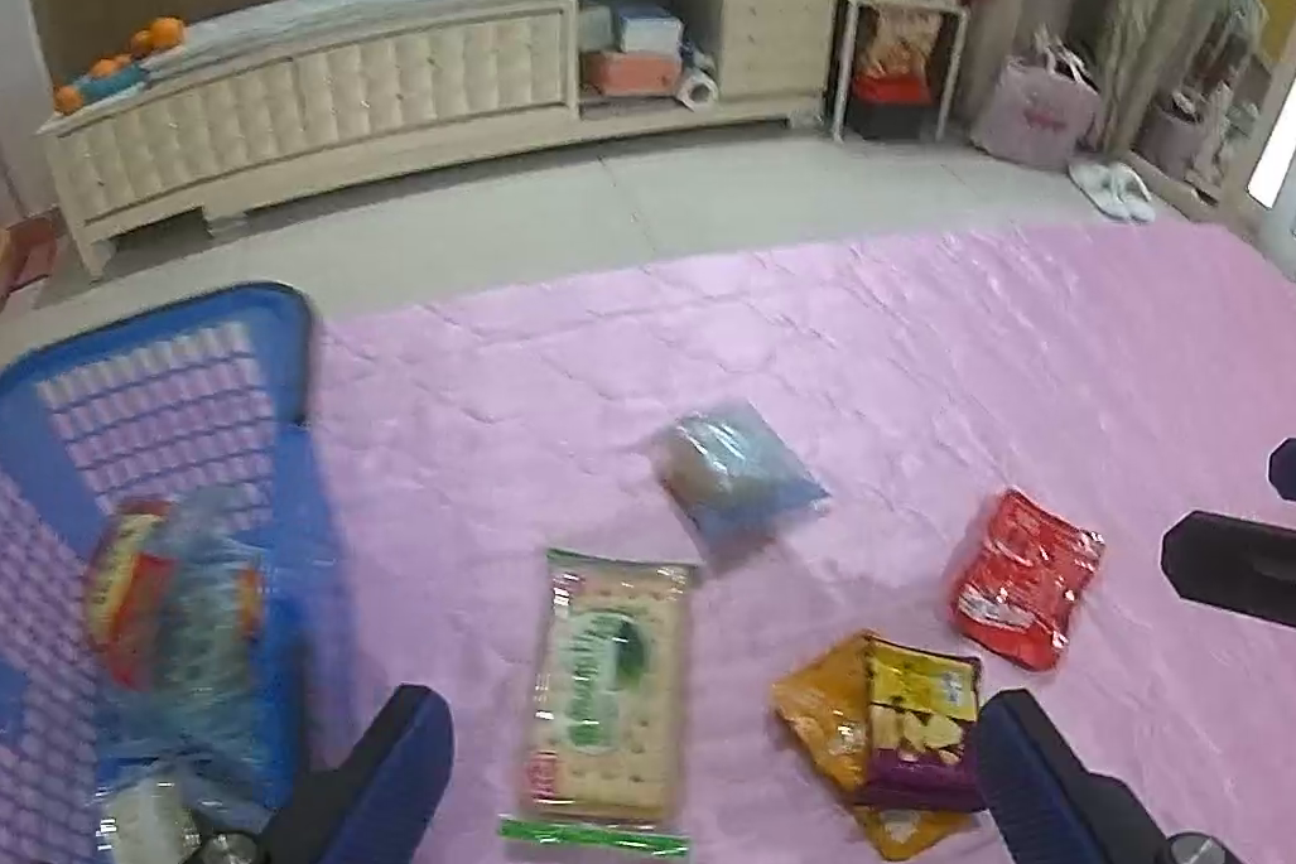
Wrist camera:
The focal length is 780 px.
[request] Which way must the red pack at [1024, 578] move to reach the blue plastic basket at [129, 382], left or right? Return JSON.
[reply] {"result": "left"}
[request] In this photo, would you say the long cream cabinet at [345, 102] is down or up from the blue plastic basket at [129, 382]? Return JSON.
[reply] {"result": "up"}
[request] Is the green cracker pack at [607, 684] less than 90 millimetres wide? Return JSON.
[reply] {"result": true}
[request] Tell me whether the green cracker pack at [607, 684] needs to go down or up in the image to reach the long cream cabinet at [345, 102]. Return JSON.
[reply] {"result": "up"}
[request] Does the long cream cabinet at [345, 102] need moving right or left to be centred horizontally in the frame? Return JSON.
[reply] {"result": "right"}
[request] Hey, can you tell me whether the green cracker pack at [607, 684] is closer to the camera or farther from it than the long cream cabinet at [345, 102]? Return JSON.
[reply] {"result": "closer"}
[request] In camera depth, does carrying the long cream cabinet at [345, 102] to the blue plastic basket at [129, 382] take it farther from the lens or closer to the lens? Return JSON.
[reply] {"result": "closer"}
[request] Compared with the red pack at [1024, 578], is the long cream cabinet at [345, 102] farther from the camera or closer to it? Return JSON.
[reply] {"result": "farther"}
